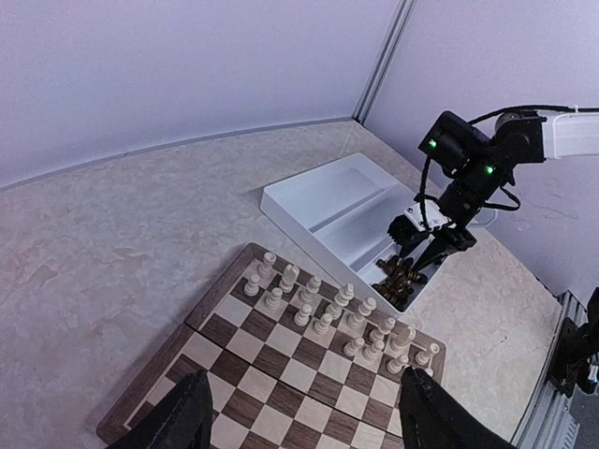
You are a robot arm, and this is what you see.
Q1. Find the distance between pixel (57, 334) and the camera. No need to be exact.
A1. 272 mm

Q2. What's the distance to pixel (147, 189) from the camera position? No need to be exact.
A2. 463 mm

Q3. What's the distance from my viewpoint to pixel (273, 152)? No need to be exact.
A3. 629 mm

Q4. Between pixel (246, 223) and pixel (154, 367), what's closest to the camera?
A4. pixel (154, 367)

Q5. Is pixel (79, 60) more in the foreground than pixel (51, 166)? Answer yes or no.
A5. yes

